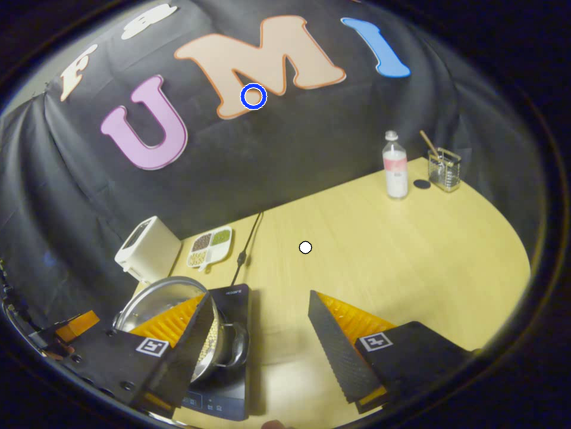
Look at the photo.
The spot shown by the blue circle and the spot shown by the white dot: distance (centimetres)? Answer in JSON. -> {"result_cm": 44.5}
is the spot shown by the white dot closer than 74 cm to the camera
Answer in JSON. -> {"result": true}
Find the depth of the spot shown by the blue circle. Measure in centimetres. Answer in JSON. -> {"result_cm": 39.0}
